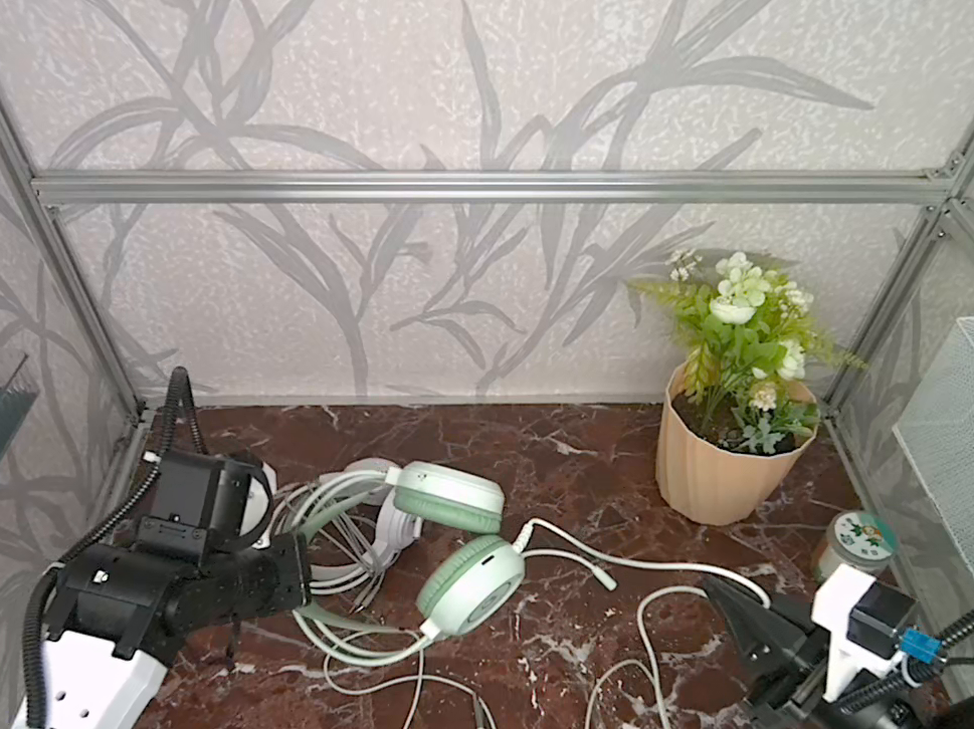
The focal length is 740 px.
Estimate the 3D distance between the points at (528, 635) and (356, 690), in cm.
23.2
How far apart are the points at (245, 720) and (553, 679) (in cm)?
38.1
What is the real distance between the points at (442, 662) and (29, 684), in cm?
58.1
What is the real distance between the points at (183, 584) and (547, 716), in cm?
55.8
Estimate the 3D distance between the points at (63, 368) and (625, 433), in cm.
86.3
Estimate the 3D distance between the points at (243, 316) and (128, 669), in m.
0.80
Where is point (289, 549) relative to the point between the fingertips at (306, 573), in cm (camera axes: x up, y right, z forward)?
3.5, 0.7, -10.2
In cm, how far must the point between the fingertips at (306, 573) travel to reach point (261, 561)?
11.7
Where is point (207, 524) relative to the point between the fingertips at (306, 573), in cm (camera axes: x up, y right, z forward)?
6.4, -3.2, -19.6
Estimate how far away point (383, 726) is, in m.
0.89
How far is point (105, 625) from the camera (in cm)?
46.3
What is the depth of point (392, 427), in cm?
120.9
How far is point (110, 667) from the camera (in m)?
0.44
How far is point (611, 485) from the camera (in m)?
1.13
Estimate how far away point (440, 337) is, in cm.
118.3
